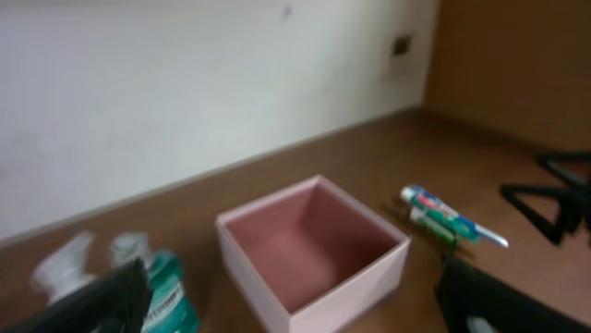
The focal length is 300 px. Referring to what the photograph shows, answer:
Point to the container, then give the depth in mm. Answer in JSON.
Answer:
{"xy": [370, 277], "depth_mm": 354}

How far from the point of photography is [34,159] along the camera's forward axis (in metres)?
0.504

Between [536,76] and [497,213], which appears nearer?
[497,213]

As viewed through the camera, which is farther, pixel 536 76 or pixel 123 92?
pixel 536 76

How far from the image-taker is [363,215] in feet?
1.464

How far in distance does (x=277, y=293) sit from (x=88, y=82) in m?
0.465

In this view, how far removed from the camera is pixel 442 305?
9.2 cm

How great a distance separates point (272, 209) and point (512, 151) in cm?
69.7

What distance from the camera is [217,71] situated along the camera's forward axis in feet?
2.045

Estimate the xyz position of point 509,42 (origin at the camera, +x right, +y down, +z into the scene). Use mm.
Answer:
(586, -343, 815)

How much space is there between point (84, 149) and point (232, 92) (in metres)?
0.304

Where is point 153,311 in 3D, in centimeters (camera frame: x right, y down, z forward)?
(-14.5, 14.6, 30.3)

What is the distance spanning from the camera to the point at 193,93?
24.16 inches

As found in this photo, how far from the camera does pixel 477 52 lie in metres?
0.889

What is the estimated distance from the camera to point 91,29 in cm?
47.5

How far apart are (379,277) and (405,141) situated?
1.873 ft

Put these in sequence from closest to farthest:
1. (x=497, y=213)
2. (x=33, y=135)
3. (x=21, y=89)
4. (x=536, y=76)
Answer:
(x=21, y=89)
(x=33, y=135)
(x=497, y=213)
(x=536, y=76)

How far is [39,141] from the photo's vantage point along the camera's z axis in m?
0.498
